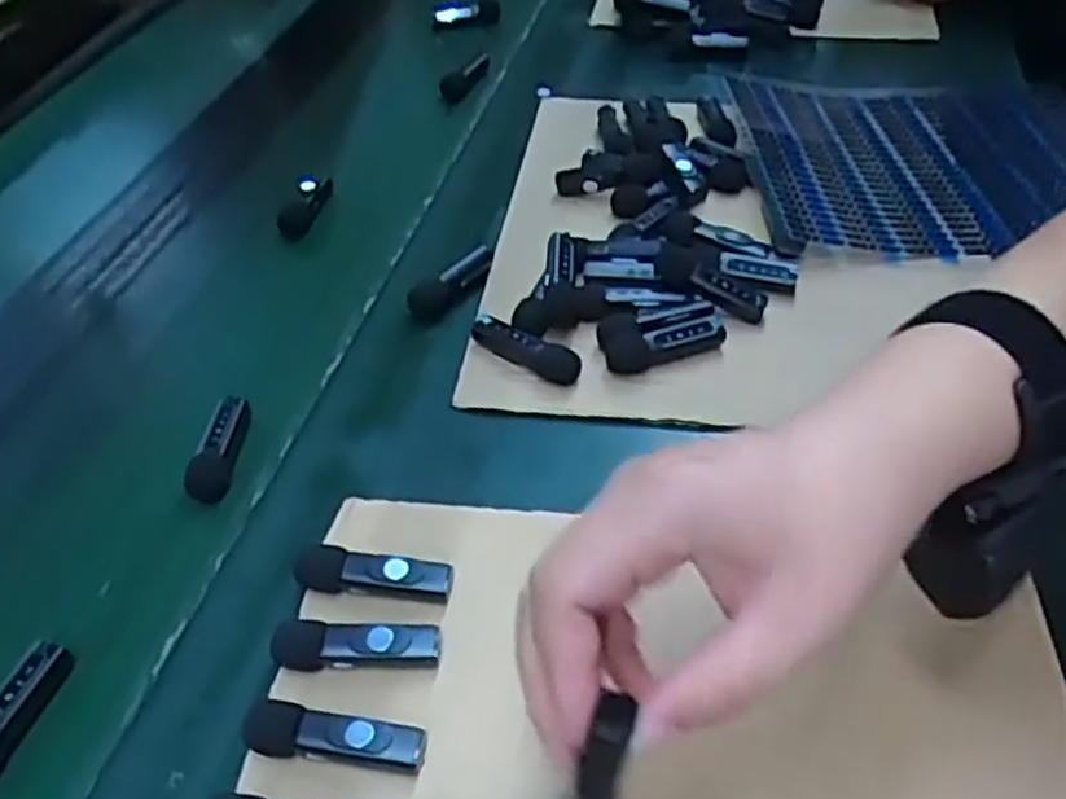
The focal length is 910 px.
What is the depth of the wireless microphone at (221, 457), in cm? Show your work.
Edge pixels: (241, 397), (197, 501)
Actual size parallel to the image plane ~ 5.6 cm
Apparent size = sqrt((241 - 197)**2 + (501 - 397)**2) = 113 px
Depth = focal length * actual size / apparent size = 910 * 5.6 / 113 = 45.1 cm
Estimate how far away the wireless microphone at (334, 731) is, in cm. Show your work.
Edge pixels: (244, 721), (423, 757)
Actual size parallel to the image plane ~ 6.6 cm
Apparent size = sqrt((423 - 244)**2 + (757 - 721)**2) = 183 px
Depth = focal length * actual size / apparent size = 910 * 6.6 / 183 = 32.8 cm
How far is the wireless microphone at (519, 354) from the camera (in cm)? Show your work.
Edge pixels: (471, 329), (580, 373)
Actual size parallel to the image plane ~ 6.2 cm
Apparent size = sqrt((580 - 471)**2 + (373 - 329)**2) = 118 px
Depth = focal length * actual size / apparent size = 910 * 6.2 / 118 = 47.8 cm
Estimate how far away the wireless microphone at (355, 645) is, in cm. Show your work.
Edge pixels: (270, 645), (440, 645)
Actual size parallel to the image plane ~ 6.6 cm
Apparent size = 440 - 270 = 170 px
Depth = focal length * actual size / apparent size = 910 * 6.6 / 170 = 35.3 cm
